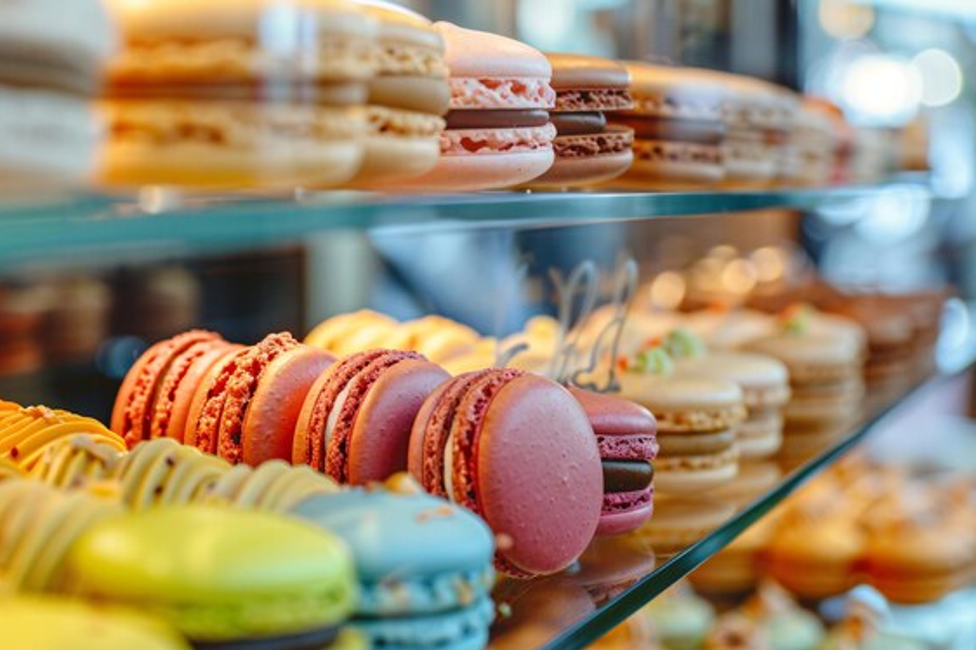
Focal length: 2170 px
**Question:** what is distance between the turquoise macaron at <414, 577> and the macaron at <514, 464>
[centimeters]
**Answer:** 5.8 centimeters.

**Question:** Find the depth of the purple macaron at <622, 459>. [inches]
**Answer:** 20.7 inches.

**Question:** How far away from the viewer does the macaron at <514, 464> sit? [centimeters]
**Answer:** 46.8 centimeters.

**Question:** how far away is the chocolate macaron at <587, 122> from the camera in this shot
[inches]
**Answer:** 21.5 inches.

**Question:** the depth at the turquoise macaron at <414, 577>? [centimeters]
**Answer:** 41.6 centimeters.

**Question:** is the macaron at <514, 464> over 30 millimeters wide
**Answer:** Yes.

